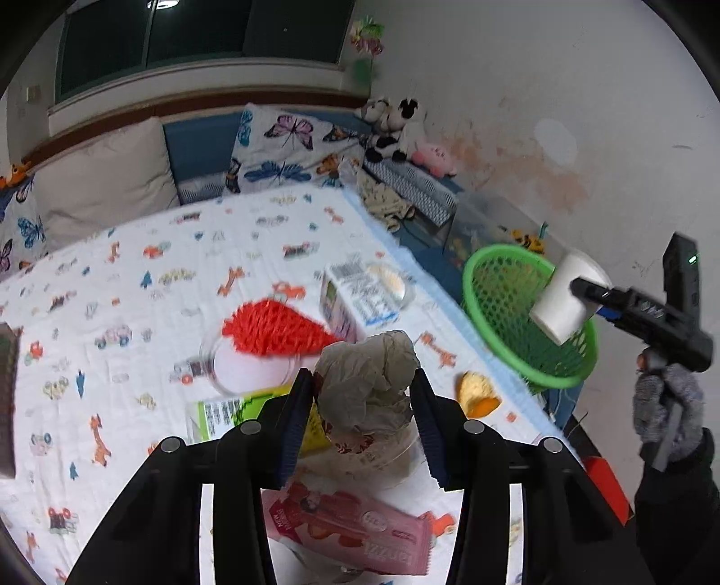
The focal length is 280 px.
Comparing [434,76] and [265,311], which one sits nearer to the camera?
[265,311]

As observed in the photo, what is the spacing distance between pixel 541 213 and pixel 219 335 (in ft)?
3.600

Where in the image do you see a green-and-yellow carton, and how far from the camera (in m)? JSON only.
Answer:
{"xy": [234, 412], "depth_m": 0.169}

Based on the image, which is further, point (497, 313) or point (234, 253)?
point (497, 313)

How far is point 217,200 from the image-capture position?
43.0cm

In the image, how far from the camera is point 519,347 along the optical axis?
1.743 ft

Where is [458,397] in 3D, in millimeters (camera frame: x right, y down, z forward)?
(101, 93, 259)

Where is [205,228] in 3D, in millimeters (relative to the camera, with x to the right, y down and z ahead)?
(-235, -119, 367)

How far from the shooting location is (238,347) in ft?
0.744

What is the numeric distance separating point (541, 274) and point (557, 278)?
261 millimetres

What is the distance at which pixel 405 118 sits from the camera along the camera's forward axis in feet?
3.460

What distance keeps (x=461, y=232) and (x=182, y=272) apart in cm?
85.1

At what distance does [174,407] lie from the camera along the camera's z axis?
0.195 m

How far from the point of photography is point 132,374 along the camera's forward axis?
198 millimetres

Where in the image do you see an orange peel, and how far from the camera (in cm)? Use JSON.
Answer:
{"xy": [479, 398], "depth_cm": 25.1}

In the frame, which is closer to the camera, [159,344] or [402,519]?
[402,519]

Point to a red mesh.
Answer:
[275,329]

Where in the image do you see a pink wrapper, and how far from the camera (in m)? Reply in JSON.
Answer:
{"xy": [356, 533], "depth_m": 0.137}

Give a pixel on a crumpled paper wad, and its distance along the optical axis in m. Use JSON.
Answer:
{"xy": [367, 376], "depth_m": 0.106}

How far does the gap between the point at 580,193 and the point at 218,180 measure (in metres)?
1.395

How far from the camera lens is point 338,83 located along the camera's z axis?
1.507 metres

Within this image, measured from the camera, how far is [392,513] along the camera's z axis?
0.168 meters

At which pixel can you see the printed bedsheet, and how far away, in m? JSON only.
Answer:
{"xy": [135, 279], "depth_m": 0.273}
